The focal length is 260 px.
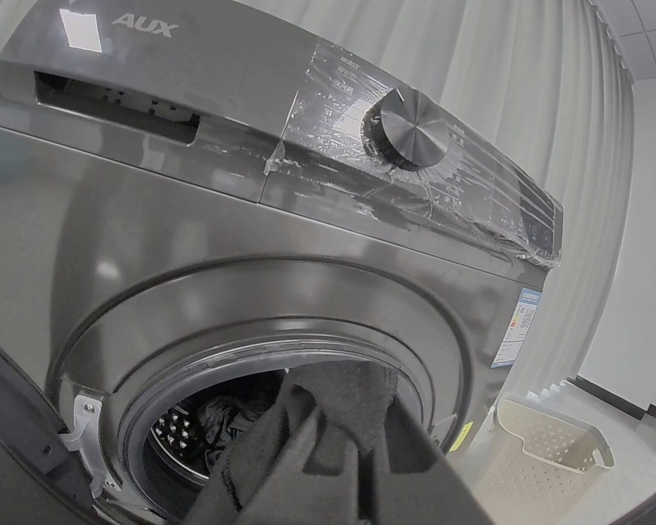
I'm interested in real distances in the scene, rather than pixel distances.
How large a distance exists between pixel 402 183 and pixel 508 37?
1.048 meters

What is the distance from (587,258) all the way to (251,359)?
1.817m

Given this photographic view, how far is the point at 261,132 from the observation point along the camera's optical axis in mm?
136

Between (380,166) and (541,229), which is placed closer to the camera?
(380,166)

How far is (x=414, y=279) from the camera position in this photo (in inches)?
8.17

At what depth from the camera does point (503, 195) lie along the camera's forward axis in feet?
0.715

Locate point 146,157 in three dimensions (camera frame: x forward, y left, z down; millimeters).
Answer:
(128, 105, -57)

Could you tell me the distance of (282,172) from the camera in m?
0.152

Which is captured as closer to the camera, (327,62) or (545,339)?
(327,62)

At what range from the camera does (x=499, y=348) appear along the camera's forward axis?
285 mm

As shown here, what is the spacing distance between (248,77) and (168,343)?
0.182 meters

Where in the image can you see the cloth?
[346,395]

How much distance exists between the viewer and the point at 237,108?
0.129 metres

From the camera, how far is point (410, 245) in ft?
0.642

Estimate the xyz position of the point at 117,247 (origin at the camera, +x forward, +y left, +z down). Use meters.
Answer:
(0.138, 0.129, -0.006)

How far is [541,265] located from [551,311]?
122.1 centimetres

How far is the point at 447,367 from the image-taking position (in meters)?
0.267

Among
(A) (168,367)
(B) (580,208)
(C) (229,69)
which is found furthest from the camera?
(B) (580,208)
